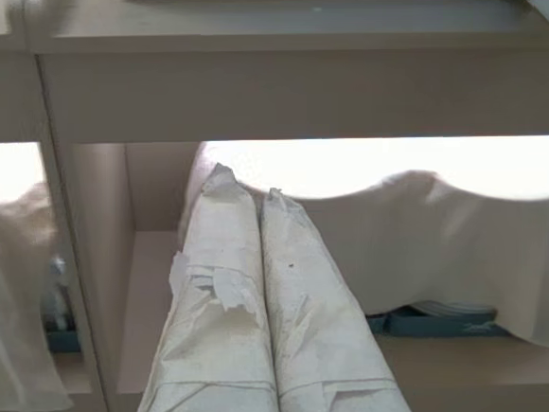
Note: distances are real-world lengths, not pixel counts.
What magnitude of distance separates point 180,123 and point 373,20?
0.19 m

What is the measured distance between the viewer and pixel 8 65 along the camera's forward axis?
0.51 metres

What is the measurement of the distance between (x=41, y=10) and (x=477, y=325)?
0.71 m

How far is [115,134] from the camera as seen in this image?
56.1cm

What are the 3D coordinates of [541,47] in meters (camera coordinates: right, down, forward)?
(0.221, -0.131, 0.553)

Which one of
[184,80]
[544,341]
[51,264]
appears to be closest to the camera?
[184,80]

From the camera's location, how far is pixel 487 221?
2.589 feet

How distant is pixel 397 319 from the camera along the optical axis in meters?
0.89

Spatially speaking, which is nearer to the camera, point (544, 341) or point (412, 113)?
point (412, 113)

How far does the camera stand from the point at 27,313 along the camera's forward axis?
0.79m

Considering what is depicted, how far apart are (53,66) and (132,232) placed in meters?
0.53

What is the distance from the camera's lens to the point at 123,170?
0.93 metres

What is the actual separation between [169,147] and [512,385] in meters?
0.61

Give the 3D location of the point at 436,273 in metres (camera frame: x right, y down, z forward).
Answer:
(0.210, 0.089, 0.832)

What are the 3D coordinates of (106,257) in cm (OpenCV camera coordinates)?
(-21.6, 6.5, 76.5)

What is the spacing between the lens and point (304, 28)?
524 millimetres

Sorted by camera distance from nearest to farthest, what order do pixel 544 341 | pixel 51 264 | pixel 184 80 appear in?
pixel 184 80 → pixel 51 264 → pixel 544 341

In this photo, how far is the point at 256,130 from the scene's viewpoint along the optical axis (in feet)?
1.88

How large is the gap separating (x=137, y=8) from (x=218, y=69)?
94mm

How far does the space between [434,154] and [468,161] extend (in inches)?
1.62

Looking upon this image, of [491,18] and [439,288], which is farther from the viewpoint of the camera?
[439,288]

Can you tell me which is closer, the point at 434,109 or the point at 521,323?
the point at 434,109

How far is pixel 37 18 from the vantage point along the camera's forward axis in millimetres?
482
